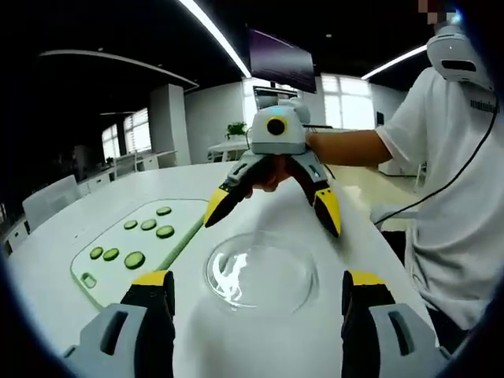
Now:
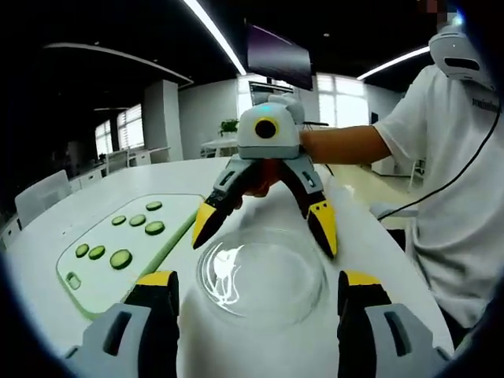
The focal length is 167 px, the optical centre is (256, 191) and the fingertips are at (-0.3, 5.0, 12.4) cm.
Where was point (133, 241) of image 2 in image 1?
[145, 244]
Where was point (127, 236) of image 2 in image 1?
[139, 239]
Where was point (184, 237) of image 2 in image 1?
[193, 240]
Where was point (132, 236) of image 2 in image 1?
[144, 239]
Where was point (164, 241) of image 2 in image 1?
[175, 244]
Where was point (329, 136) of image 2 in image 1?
[333, 139]
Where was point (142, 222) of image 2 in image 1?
[153, 226]
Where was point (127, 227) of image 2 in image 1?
[138, 231]
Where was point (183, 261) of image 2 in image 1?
[192, 261]
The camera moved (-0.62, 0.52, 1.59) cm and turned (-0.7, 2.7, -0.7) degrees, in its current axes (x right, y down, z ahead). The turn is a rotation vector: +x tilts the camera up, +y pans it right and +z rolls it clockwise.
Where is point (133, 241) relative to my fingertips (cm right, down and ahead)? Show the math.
Match in image 1: (145, 244)
Lens distortion: too large to triangulate
Depth by eye ≈ 16.8 cm
Right of the camera ≈ -16.2 cm
Down from the camera ≈ 6.5 cm
Offset = (right, down, depth) - fingertips = (-16.2, 6.5, 16.8) - (-0.3, 5.0, 12.4) = (-15.9, 1.5, 4.4) cm
Is that point where the fingertips would close? no
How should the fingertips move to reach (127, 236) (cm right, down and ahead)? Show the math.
Match in image 1: (139, 239)
Lens distortion: too large to triangulate
Depth by eye ≈ 17.6 cm
Right of the camera ≈ -18.3 cm
Down from the camera ≈ 6.3 cm
Offset = (right, down, depth) - fingertips = (-18.3, 6.3, 17.6) - (-0.3, 5.0, 12.4) = (-18.0, 1.3, 5.2) cm
Is that point where the fingertips would close? no
